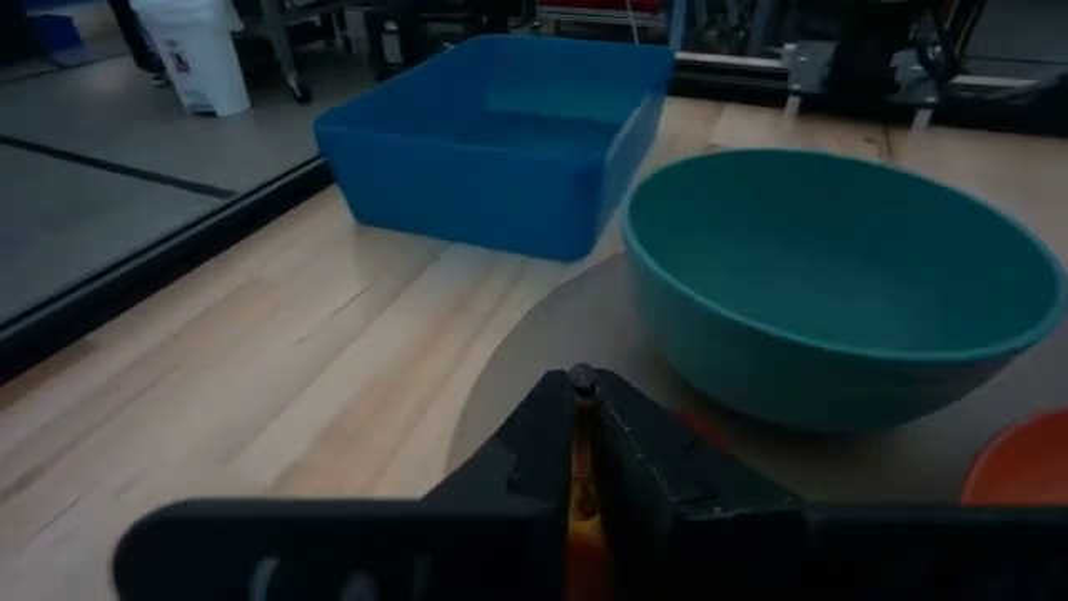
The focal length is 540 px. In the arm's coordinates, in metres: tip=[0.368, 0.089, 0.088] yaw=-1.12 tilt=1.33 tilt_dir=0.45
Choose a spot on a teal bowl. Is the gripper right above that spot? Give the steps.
Teal bowl: pixel (843, 284)
Spot straight below the gripper: below the image
Error right in the image ~ 0.136 m
Error up in the image ~ 0.138 m
Image right, in the arm's axes = (cos(yaw), sin(yaw)) = (cos(-1.12), sin(-1.12)) = (0.436, -0.900)
Image up, in the arm's axes = (-sin(yaw), cos(yaw)) = (0.900, 0.436)
Move = error right * image right + error up * image up = 0.136 * (0.436, -0.900) + 0.138 * (0.900, 0.436) = (0.183, -0.062) m
New position = tip + move = (0.368, 0.089) + (0.183, -0.062) = (0.551, 0.027) m
Length of the move = sqrt(0.183**2 + (-0.062)**2) = 0.193 m
Lined up (within 0.02 m)? 0.193 >= 0.02, so no
